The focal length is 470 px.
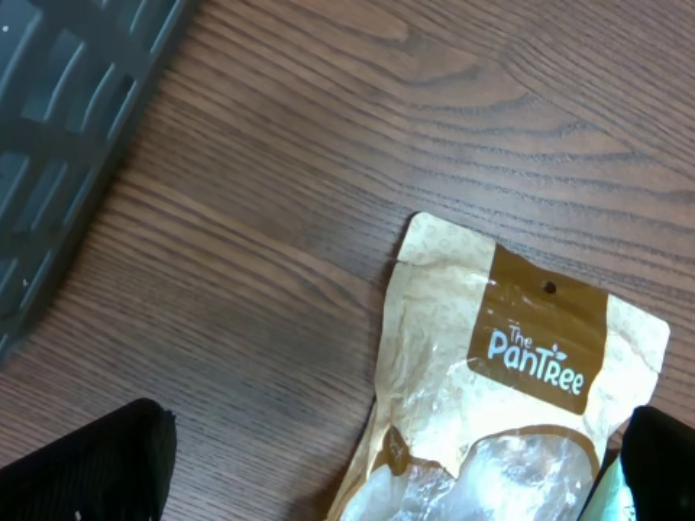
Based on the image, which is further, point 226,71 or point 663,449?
point 226,71

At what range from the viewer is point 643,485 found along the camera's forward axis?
8.3 cm

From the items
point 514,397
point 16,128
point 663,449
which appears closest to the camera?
point 663,449

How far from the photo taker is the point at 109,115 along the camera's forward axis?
200 millimetres

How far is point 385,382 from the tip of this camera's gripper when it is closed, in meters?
0.122

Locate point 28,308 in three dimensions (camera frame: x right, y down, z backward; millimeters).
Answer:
(-141, 22, -221)

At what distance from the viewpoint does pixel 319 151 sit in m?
0.232

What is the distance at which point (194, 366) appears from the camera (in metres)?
0.240

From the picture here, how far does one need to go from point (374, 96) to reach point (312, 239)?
0.076 metres

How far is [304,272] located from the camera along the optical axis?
0.776ft

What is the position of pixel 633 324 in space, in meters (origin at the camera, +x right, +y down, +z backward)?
(0.151, 0.034, -0.234)

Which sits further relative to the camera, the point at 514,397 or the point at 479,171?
the point at 479,171

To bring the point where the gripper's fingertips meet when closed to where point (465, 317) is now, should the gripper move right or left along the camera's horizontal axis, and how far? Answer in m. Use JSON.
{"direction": "right", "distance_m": 0.045}

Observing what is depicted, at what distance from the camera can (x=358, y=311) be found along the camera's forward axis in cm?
23.8

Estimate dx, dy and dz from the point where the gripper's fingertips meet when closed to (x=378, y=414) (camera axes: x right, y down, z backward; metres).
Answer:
(0.007, 0.037, -0.122)

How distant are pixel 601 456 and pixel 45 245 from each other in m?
0.269

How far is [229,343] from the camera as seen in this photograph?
0.786ft

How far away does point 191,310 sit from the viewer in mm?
238

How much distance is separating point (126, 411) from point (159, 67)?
0.181 metres

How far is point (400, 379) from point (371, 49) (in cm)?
15.7

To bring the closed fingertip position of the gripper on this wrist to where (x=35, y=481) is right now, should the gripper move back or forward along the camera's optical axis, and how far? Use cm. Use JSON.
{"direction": "back", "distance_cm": 2.8}

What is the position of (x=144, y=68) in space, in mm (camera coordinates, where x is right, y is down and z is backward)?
(-86, -82, -208)

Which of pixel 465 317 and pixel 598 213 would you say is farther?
pixel 598 213

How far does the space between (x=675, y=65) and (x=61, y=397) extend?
0.352 meters

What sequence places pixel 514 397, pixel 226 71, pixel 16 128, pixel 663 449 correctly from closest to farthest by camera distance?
pixel 663 449, pixel 16 128, pixel 514 397, pixel 226 71

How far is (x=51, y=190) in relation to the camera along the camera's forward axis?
18.7cm

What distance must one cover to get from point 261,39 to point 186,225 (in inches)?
3.76
